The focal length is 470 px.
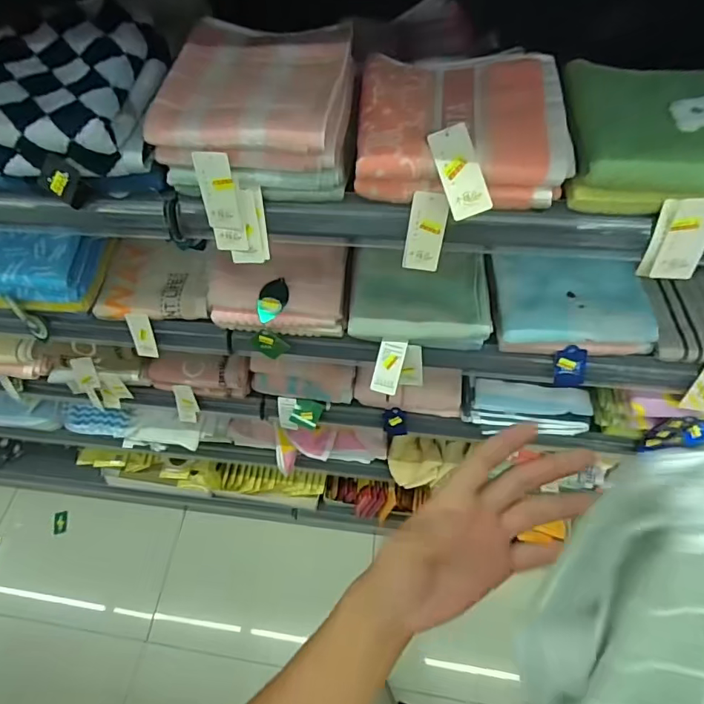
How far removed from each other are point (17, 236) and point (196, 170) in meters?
0.401

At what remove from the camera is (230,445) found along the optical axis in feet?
3.873

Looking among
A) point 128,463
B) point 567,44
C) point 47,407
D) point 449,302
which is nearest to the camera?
point 449,302

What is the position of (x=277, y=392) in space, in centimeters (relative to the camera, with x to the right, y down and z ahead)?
(-14.3, 7.7, 88.1)

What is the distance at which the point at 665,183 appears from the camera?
41.3cm

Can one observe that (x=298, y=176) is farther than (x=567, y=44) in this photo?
No

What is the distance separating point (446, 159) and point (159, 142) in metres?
0.265

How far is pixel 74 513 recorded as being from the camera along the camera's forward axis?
5.303 ft

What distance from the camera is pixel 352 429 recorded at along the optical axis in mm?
1134

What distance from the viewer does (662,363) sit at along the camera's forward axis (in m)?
0.642

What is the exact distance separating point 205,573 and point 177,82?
1631mm

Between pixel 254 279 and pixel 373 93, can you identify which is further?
pixel 254 279

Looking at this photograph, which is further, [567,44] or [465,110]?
[567,44]

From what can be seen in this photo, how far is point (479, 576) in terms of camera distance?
0.320 m

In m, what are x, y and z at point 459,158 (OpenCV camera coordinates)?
(0.095, -0.172, 0.421)

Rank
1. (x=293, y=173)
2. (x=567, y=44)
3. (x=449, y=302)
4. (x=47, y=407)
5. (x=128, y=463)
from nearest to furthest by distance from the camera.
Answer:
(x=293, y=173), (x=449, y=302), (x=567, y=44), (x=47, y=407), (x=128, y=463)

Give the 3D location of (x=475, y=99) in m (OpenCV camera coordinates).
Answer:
(0.119, -0.247, 0.464)

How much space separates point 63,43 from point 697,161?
1.993 feet

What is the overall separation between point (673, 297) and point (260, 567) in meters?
1.588

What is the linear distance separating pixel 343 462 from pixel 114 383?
0.550m

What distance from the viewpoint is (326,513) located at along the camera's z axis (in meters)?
1.394

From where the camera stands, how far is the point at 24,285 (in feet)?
2.111

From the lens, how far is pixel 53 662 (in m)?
1.400
